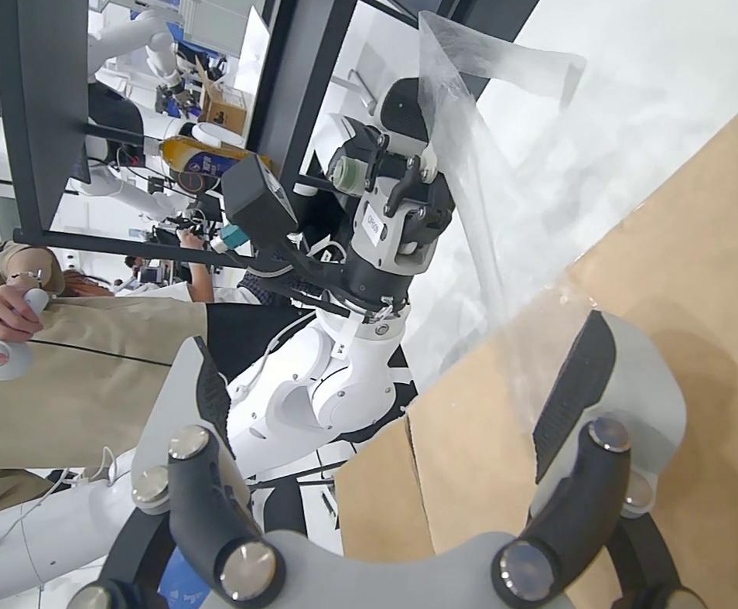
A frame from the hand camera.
<question>Compared with point (307, 265), is point (509, 323) closer to the camera?</question>
<answer>Yes</answer>
<question>How far from point (509, 323) is point (486, 159)? A rough figure will do.</question>
<answer>Roughly 8 centimetres.</answer>
<question>How far into the scene is point (637, 490), counting from the camera? A rough figure will do.</question>
<answer>Estimated at 7 centimetres.</answer>
<question>camera-to-point (569, 178) minus camera-to-point (532, 452)? A rough figure will do.</question>
<answer>16 centimetres more distance.</answer>
<question>depth check: point (698, 562) beyond point (486, 159)?</question>
<answer>No</answer>
